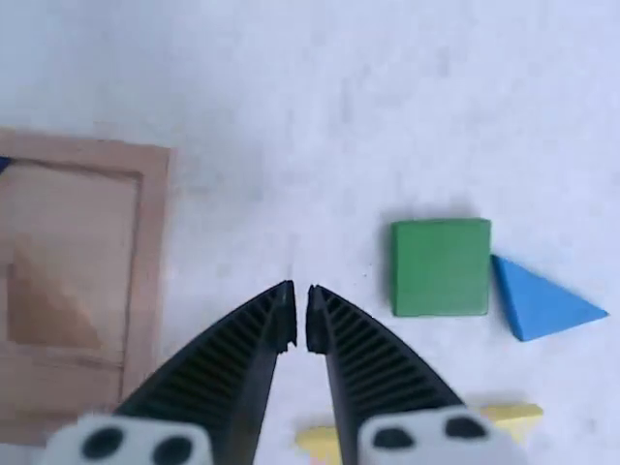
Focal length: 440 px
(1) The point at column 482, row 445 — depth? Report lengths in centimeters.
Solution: 7.0cm
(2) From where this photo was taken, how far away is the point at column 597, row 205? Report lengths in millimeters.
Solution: 167mm
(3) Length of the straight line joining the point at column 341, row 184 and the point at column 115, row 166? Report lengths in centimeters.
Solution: 8.3cm
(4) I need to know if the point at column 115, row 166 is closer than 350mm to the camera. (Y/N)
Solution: Y
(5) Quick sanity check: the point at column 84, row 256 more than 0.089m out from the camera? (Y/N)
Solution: Y
